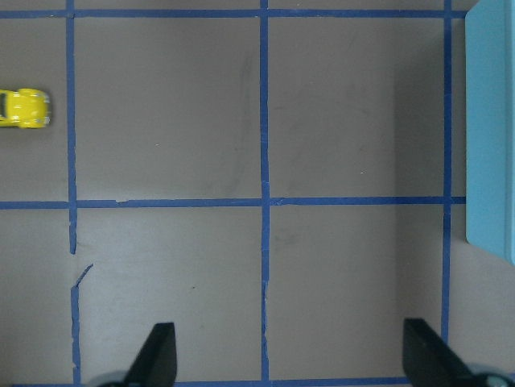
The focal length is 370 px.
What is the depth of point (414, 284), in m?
0.494
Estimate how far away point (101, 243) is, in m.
0.479
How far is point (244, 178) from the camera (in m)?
0.481
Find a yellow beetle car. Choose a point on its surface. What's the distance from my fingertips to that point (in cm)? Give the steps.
Where the fingertips would meet: at (287, 331), depth ≈ 16.0 cm
Yellow beetle car: at (24, 108), depth ≈ 45.1 cm
Ahead = object depth - fingertip depth = 45.1 - 16.0 = 29.1 cm
Right of the fingertips ≈ -30.0 cm
Down from the fingertips ≈ -16.0 cm
Total distance = sqrt(ahead^2 + right^2 + down^2) = sqrt(29.1^2 + (-30.0)^2 + (-16.0)^2) = 44.8 cm
